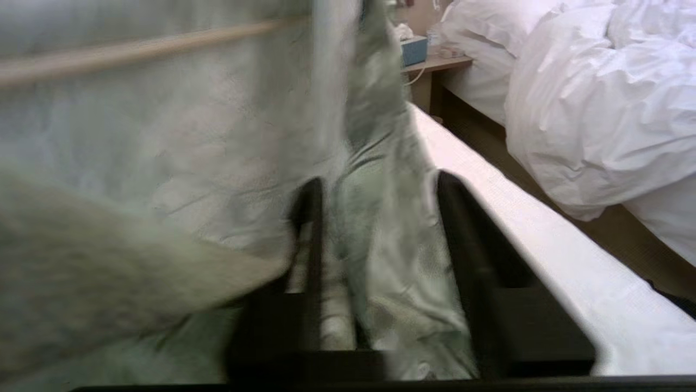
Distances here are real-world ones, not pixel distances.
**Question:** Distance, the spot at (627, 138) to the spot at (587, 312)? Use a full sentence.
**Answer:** In the real scene, the spot at (627, 138) and the spot at (587, 312) are separated by 53.5 cm, point to point.

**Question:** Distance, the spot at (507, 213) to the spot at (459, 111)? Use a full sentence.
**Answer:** In the real scene, the spot at (507, 213) and the spot at (459, 111) are separated by 115.5 cm, point to point.

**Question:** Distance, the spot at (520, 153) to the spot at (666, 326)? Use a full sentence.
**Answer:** In the real scene, the spot at (520, 153) and the spot at (666, 326) are separated by 70.8 cm, point to point.

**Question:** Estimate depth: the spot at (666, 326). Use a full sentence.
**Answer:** The spot at (666, 326) appears at a camera distance of 37.9 cm.

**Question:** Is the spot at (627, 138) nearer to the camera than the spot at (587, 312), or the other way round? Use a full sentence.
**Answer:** Comparing the spot at (587, 312) and the spot at (627, 138), the smaller distance from the camera belongs to the spot at (587, 312).

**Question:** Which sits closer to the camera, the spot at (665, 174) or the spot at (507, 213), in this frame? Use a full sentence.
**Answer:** Between the spot at (665, 174) and the spot at (507, 213), the one more in the foreground is the spot at (507, 213).

